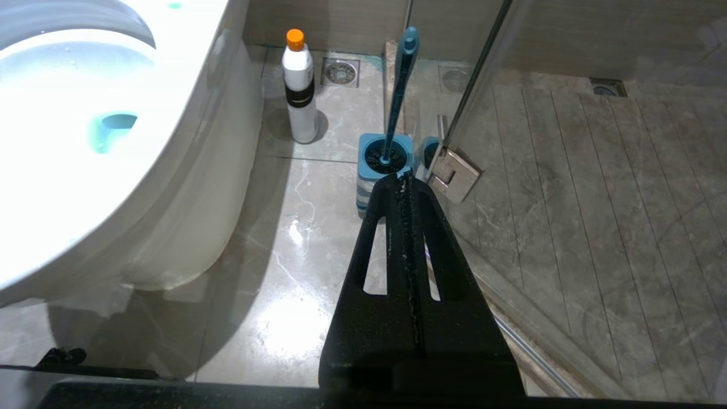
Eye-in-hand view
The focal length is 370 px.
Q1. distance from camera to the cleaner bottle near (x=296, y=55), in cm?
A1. 65.4cm.

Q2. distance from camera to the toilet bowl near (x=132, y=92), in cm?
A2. 55.8cm.

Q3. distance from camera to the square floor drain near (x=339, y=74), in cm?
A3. 94.5cm.

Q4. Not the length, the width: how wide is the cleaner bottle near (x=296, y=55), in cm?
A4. 5.5cm.

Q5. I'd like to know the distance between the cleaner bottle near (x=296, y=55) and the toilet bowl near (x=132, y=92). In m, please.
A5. 0.273m.

